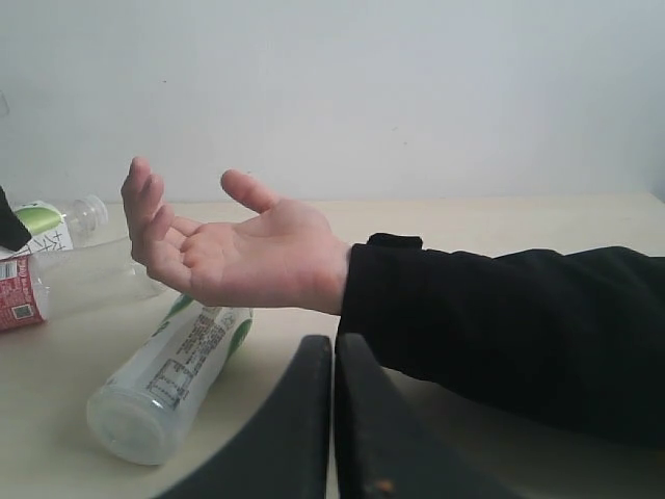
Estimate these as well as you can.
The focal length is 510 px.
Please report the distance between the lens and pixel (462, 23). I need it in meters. Approximately 0.581 meters
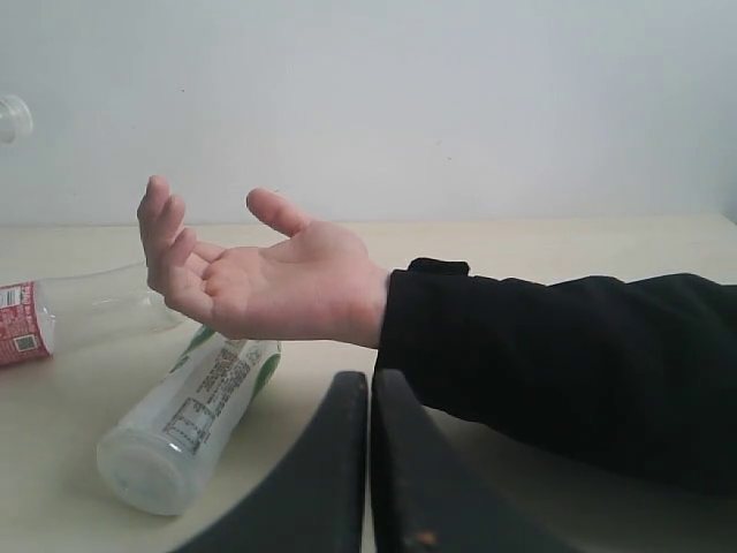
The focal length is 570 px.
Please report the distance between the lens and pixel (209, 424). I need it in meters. Approximately 0.327 meters
